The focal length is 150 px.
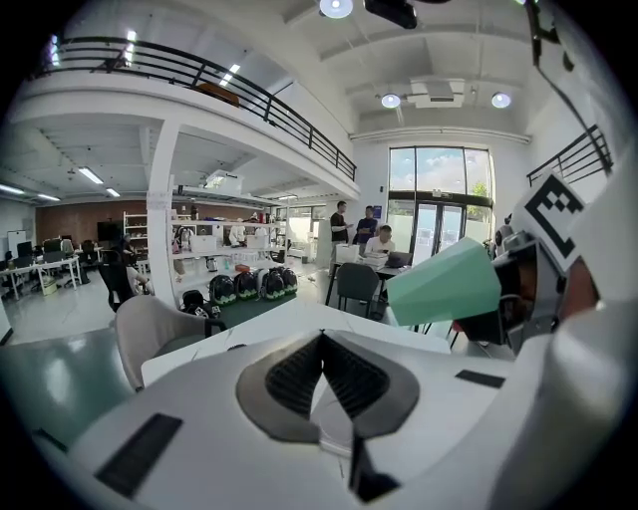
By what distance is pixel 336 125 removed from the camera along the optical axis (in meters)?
3.980

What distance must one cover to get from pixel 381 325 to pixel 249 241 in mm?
2351

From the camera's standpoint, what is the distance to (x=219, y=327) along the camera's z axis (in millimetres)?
631

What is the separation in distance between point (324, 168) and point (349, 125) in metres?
2.896

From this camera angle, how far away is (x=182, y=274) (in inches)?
75.13

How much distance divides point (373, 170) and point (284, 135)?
12.075 feet

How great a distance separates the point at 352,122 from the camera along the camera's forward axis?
170.89 inches

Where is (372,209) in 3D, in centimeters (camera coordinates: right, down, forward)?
(124.6, -106.2, 332.6)

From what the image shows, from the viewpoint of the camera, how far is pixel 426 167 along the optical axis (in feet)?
12.809

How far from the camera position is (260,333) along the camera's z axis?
456 mm

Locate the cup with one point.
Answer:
(443, 283)

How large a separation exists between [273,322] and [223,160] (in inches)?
145.86

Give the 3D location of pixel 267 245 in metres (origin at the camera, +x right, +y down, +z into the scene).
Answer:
(-0.887, -0.168, 2.543)

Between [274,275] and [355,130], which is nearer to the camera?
[274,275]

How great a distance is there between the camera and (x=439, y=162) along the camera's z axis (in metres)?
3.633

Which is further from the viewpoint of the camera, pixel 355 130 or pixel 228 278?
pixel 355 130

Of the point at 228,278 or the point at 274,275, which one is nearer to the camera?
the point at 228,278

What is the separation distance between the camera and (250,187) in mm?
4817
